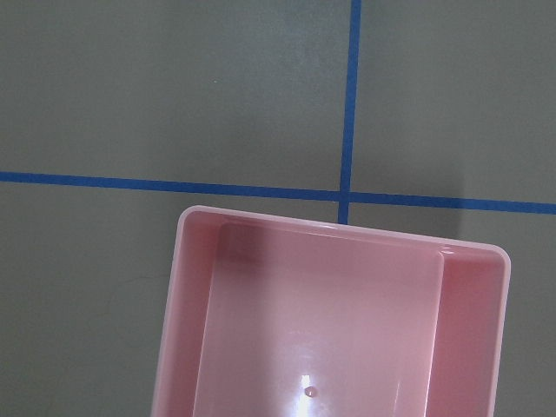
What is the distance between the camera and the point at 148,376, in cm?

40.6 centimeters

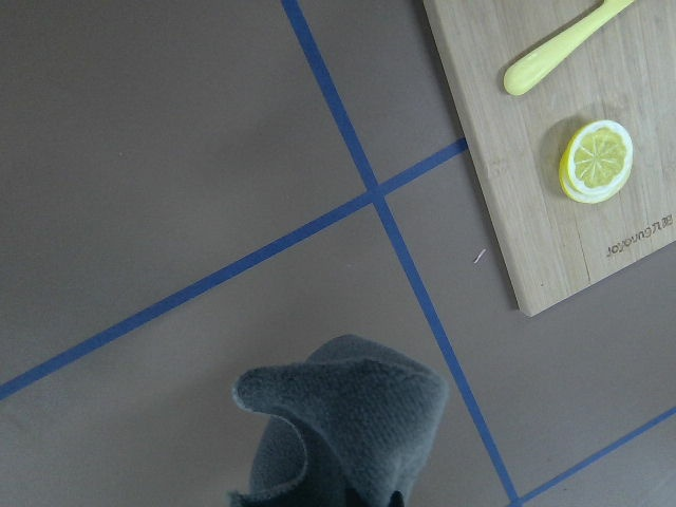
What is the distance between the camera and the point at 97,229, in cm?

34.2 centimeters

